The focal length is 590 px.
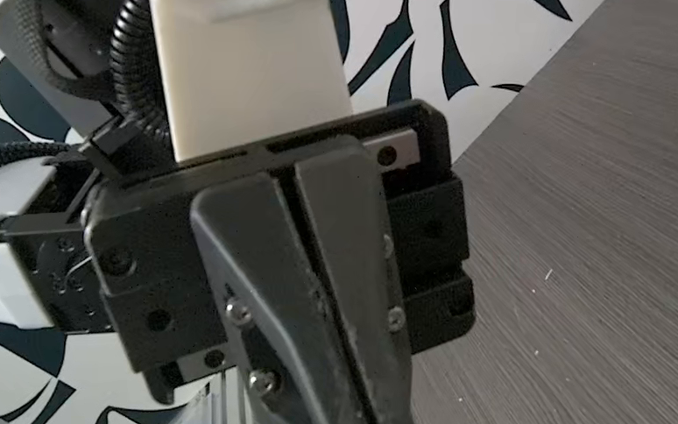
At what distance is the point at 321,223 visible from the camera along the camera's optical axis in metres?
0.13

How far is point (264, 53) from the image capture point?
0.467 ft

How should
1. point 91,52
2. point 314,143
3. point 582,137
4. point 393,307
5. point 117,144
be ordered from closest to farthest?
point 393,307, point 314,143, point 91,52, point 117,144, point 582,137

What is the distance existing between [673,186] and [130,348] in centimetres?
41.3

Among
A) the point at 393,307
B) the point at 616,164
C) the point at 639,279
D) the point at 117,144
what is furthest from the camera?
the point at 616,164

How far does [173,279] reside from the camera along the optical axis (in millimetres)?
150

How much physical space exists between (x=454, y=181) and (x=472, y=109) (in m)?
0.59

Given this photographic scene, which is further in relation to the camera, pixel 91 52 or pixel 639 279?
pixel 639 279

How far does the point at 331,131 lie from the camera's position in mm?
161

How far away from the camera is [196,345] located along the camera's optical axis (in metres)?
0.16

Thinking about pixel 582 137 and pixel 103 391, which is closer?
pixel 582 137

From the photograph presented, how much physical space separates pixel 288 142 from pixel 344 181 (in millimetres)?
27

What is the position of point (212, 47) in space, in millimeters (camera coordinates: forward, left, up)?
(138, 29, 36)

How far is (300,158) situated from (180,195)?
0.095 ft

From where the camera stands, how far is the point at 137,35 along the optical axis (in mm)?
187

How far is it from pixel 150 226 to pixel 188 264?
0.01 m

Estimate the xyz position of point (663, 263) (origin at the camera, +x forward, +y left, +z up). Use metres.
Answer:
(0.395, -0.231, -0.034)

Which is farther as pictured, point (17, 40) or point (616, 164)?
point (616, 164)

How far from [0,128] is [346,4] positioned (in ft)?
1.23

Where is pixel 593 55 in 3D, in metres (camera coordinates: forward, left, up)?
(0.603, -0.275, 0.158)

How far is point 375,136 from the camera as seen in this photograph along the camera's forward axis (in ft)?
0.55

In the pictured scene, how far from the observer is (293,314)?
0.12m

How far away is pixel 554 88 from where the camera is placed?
61.7 centimetres
